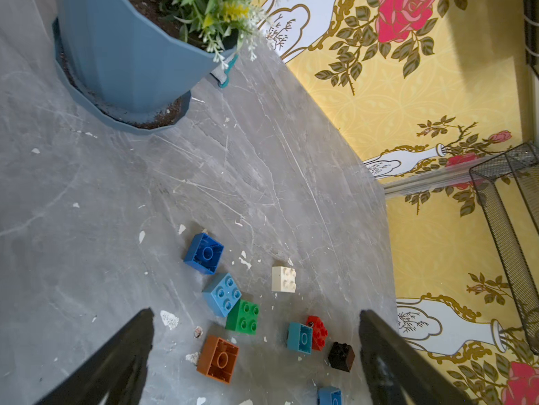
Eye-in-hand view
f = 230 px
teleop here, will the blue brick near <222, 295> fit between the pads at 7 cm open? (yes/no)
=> yes
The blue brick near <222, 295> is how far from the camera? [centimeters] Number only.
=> 25.0
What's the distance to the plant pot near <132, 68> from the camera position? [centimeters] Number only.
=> 17.3
